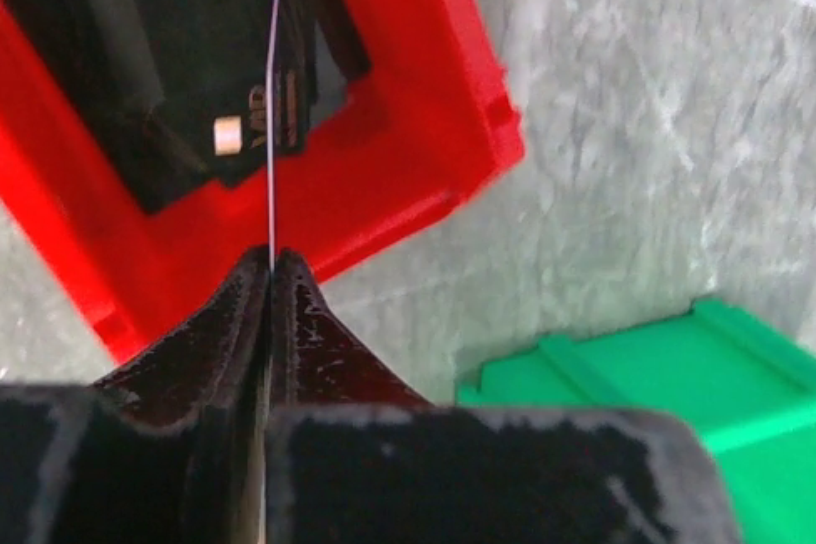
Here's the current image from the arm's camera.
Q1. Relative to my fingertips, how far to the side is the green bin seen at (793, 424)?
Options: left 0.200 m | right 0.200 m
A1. right 0.200 m

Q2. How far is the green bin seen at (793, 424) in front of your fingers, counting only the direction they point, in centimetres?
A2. 2.5 cm.

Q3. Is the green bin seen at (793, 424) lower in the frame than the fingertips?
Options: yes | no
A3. yes

